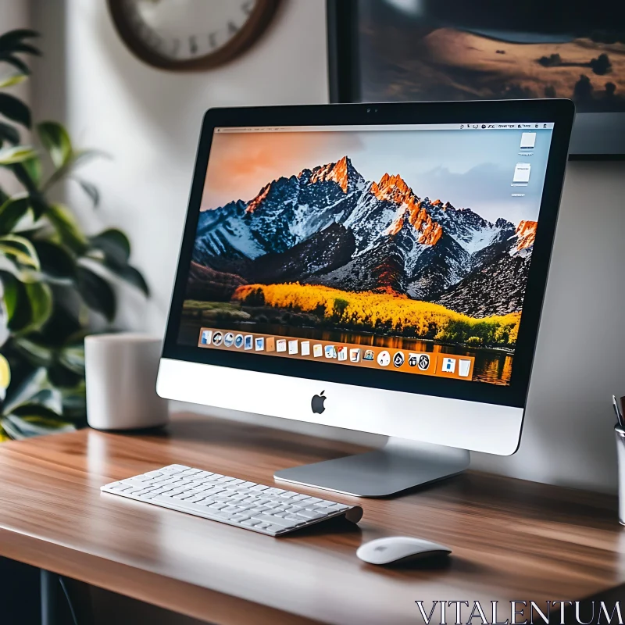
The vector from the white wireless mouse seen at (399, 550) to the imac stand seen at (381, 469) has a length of 34 centimeters.
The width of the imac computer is 60 centimeters.
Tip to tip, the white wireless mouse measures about 10 centimeters.
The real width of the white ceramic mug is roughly 10 centimeters.
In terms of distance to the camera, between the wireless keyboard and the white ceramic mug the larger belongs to the white ceramic mug.
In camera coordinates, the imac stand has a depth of 167 centimeters.
